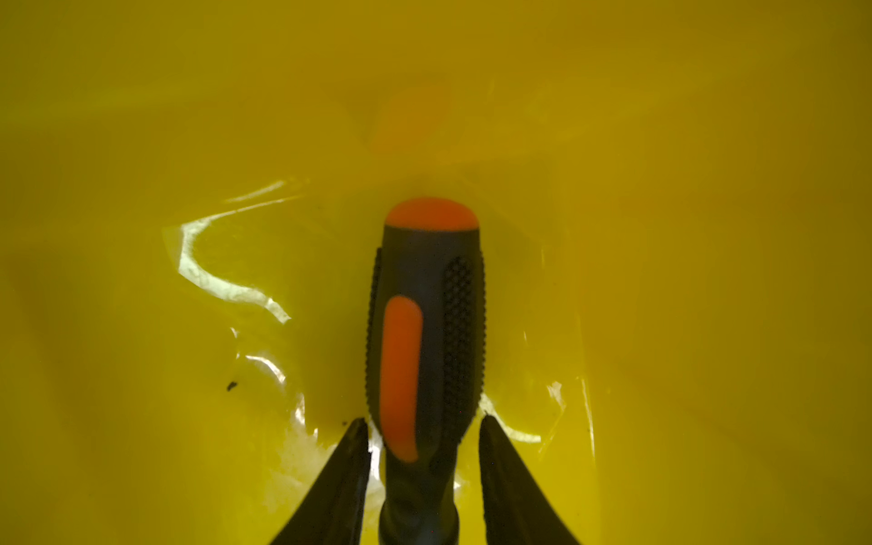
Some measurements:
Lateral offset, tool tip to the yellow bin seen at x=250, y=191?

0.046 metres to the left

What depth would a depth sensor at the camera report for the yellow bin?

0.082 metres

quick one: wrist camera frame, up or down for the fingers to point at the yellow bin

up

